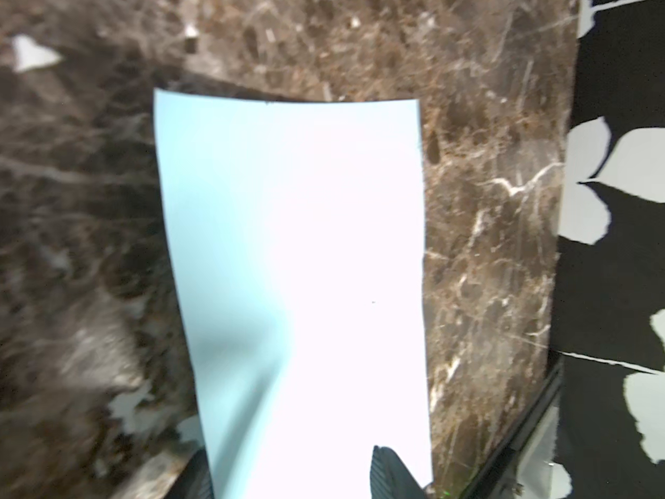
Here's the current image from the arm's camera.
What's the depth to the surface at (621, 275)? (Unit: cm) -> About 47.8 cm
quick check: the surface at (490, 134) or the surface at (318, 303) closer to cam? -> The surface at (318, 303)
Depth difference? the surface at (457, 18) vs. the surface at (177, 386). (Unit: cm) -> About 10.7 cm
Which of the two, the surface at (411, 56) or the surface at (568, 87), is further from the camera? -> The surface at (568, 87)
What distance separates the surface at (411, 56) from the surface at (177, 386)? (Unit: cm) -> About 16.5 cm
